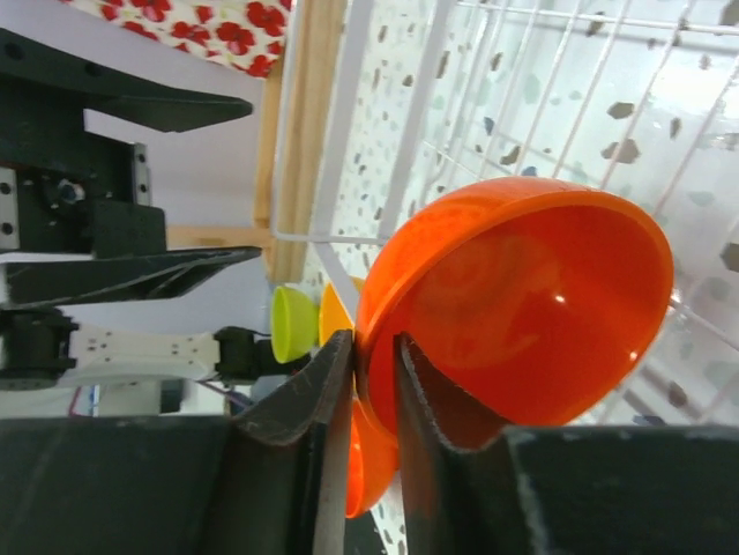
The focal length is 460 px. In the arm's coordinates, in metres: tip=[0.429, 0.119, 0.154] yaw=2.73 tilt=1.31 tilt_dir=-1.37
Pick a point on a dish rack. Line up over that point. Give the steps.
Dish rack: at (609, 95)
Going straight down, the gripper lands at: (581, 330)
Error right in the picture: about -0.021 m, ignoring height (the point only appears right of the landing spot because of the viewpoint)
Error up in the picture: about 0.118 m
Picture right, in the arm's axes = (cos(yaw), sin(yaw)) = (cos(2.73), sin(2.73)) = (-0.916, 0.400)
Picture up, in the arm's axes = (-sin(yaw), cos(yaw)) = (-0.400, -0.916)
Move = error right * picture right + error up * picture up = -0.021 * (-0.916, 0.400) + 0.118 * (-0.400, -0.916) = (-0.028, -0.116) m
Goal = tip + move = (0.429, 0.119) + (-0.028, -0.116) = (0.401, 0.003) m
Length of the move = sqrt((-0.028)^2 + (-0.116)^2) = 0.119 m
Lined up before moving (within 0.02 m)? 0.119 >= 0.02, so no
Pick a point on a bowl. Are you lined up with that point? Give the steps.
Bowl: at (529, 283)
Going straight down, the gripper lands at: (581, 330)
Error right in the picture: about -0.013 m
Error up in the picture: about 0.019 m
Picture right, in the arm's axes = (cos(yaw), sin(yaw)) = (cos(2.73), sin(2.73)) = (-0.916, 0.400)
Picture up, in the arm's axes = (-sin(yaw), cos(yaw)) = (-0.400, -0.916)
Move = error right * picture right + error up * picture up = -0.013 * (-0.916, 0.400) + 0.019 * (-0.400, -0.916) = (0.004, -0.023) m
Goal = tip + move = (0.429, 0.119) + (0.004, -0.023) = (0.433, 0.096) m
Length of the move = sqrt(0.004^2 + (-0.023)^2) = 0.023 m
Lined up (within 0.02 m)? 0.023 >= 0.02, so no
